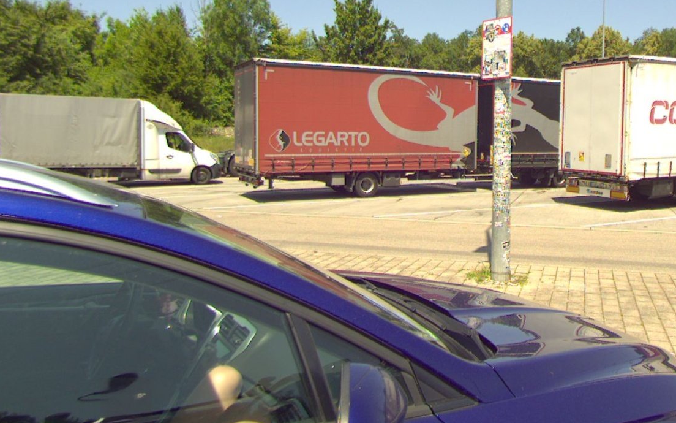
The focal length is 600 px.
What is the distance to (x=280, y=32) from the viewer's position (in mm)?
42474

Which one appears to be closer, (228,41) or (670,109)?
(670,109)

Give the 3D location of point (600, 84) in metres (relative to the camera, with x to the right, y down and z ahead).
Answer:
(7.13, -3.28, 15.36)

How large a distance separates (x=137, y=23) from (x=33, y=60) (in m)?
7.26

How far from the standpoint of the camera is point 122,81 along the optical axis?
39.0 metres

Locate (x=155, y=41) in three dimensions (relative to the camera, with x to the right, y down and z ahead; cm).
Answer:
(-1095, -997, 3800)

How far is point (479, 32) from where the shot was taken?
6.36m

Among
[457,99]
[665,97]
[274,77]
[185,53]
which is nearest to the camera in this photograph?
[665,97]

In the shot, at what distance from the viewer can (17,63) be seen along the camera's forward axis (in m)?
38.3

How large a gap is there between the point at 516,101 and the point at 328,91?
7.34 meters

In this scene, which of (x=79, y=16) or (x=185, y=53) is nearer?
(x=185, y=53)

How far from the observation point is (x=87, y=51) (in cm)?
4957

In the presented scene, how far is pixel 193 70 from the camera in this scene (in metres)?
39.3

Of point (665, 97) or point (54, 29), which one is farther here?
point (54, 29)

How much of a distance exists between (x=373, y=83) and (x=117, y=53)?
3003 centimetres

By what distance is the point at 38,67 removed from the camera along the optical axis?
38975 millimetres

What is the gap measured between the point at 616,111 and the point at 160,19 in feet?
104

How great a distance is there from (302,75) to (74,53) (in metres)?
30.4

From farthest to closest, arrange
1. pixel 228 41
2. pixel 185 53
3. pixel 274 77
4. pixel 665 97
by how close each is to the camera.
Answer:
pixel 228 41 → pixel 185 53 → pixel 274 77 → pixel 665 97

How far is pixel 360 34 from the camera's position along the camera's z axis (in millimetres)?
42728

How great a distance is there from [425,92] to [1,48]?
3108cm

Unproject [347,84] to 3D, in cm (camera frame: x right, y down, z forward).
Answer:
(31, -378, 1856)

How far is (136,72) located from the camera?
131ft
